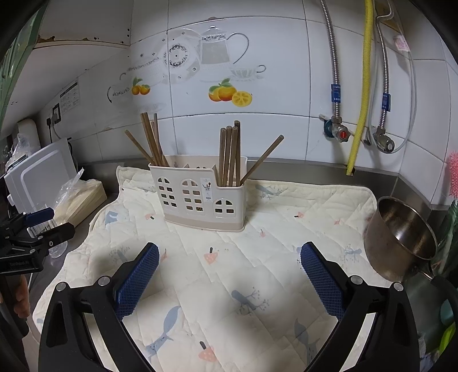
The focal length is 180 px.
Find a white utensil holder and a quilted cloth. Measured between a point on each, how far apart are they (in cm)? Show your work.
White utensil holder: at (191, 198), depth ≈ 33.7 cm
Quilted cloth: at (226, 301), depth ≈ 23.0 cm
Offset in the image plane ≈ 16.8 cm
Depth offset = 33.7 - 23.0 = 10.7 cm
Straight-line distance = sqrt(offset in the image plane^2 + depth offset^2) = sqrt(16.8^2 + 10.7^2) = 19.9 cm
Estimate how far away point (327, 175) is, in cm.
37.7
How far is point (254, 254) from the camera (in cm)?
30.8
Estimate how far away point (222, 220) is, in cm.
35.3
